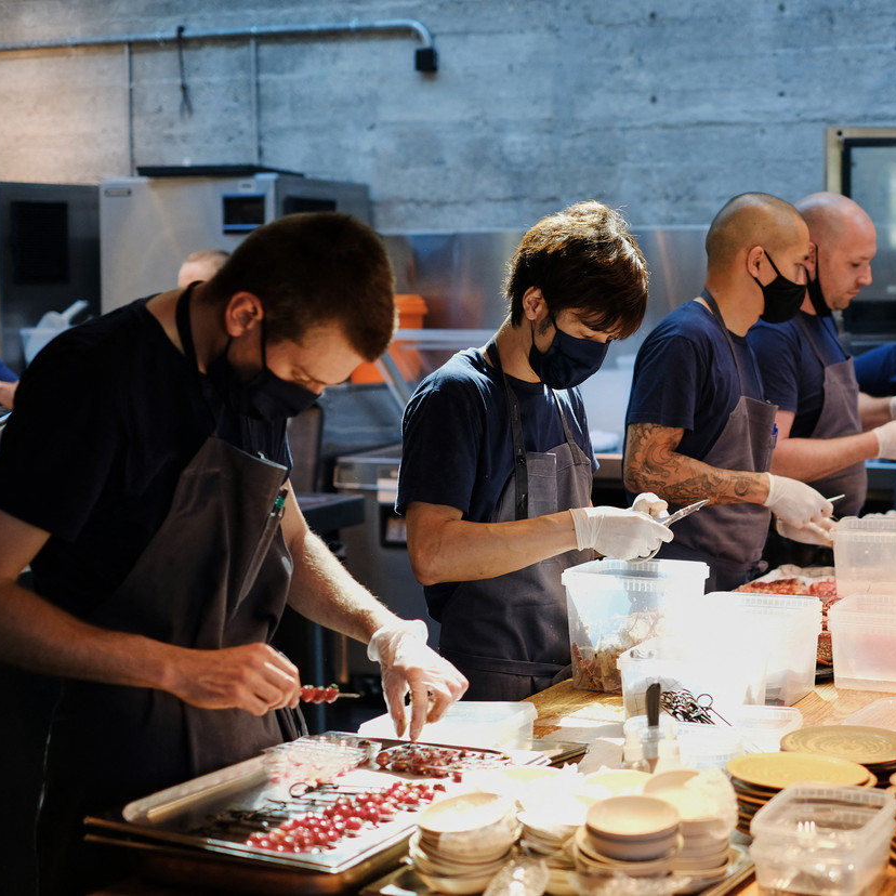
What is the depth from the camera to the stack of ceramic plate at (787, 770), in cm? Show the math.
Edges: (737, 827), (874, 775)
Actual span parallel to the image plane ≈ 18.8 cm
Apparent span = √((874 - 737)² + (827 - 775)²) = 147 px
Focal length ≈ 1280 px
Depth = focal length · actual span / apparent span = 1280 · 18.8 / 147 = 163.7 cm
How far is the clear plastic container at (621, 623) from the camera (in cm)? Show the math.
Edges: (562, 575), (708, 575)
Actual span parallel to the image plane ≈ 27.2 cm
Apparent span = 708 - 562 = 146 px
Depth = focal length · actual span / apparent span = 1280 · 27.2 / 146 = 238.5 cm
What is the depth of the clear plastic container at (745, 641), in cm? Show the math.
Edges: (685, 642), (817, 642)
Actual span parallel to the image plane ≈ 23.8 cm
Apparent span = 817 - 685 = 132 px
Depth = focal length · actual span / apparent span = 1280 · 23.8 / 132 = 230.8 cm
